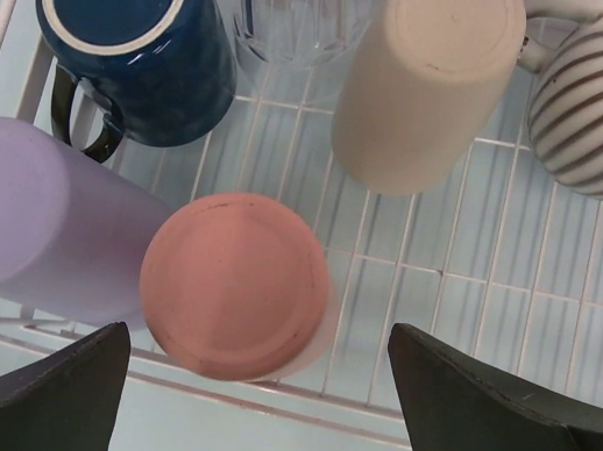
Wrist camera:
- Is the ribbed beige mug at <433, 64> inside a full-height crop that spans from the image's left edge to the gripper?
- no
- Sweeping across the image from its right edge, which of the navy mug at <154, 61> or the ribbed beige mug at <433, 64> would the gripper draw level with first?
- the ribbed beige mug
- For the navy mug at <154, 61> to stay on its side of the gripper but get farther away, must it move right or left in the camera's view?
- left
